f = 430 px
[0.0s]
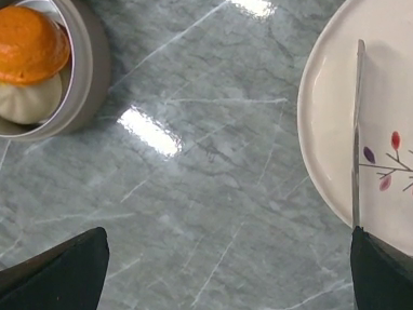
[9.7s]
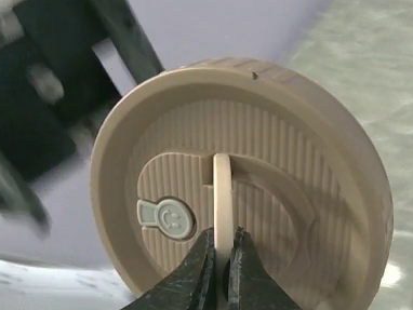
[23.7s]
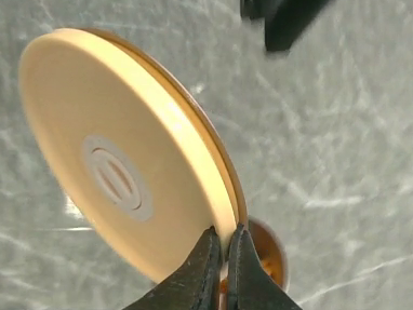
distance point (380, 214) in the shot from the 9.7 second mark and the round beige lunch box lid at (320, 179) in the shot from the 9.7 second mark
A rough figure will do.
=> About 2 cm
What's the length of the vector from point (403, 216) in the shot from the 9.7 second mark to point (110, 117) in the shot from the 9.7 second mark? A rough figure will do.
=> About 42 cm
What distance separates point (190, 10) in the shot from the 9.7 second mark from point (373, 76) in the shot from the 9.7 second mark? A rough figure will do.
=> About 31 cm
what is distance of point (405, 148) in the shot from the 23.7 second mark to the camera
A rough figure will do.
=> About 64 cm
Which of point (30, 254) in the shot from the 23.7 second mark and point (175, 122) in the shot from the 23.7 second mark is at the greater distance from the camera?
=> Point (30, 254) in the shot from the 23.7 second mark
